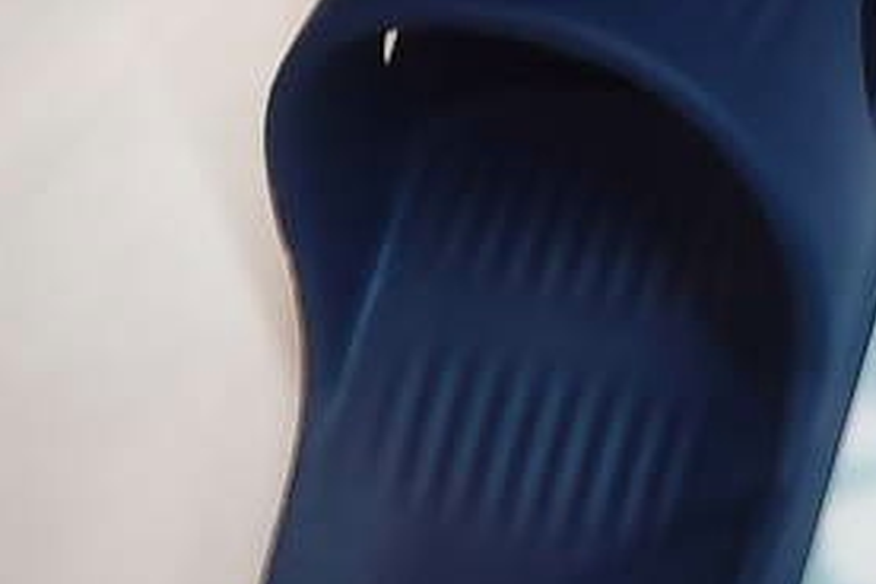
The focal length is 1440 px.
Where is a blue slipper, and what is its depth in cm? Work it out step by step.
Pixel: (579, 134)
Edges: (278, 204), (859, 368)
Apparent size = √((859 - 278)² + (368 - 204)²) = 604 px
True size ≈ 10.9 cm
Distance from the camera = focal length · true size / apparent size = 1440 · 10.9 / 604 = 26.0 cm
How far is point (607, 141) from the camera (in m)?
0.281
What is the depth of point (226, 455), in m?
0.299
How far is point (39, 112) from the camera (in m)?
0.357
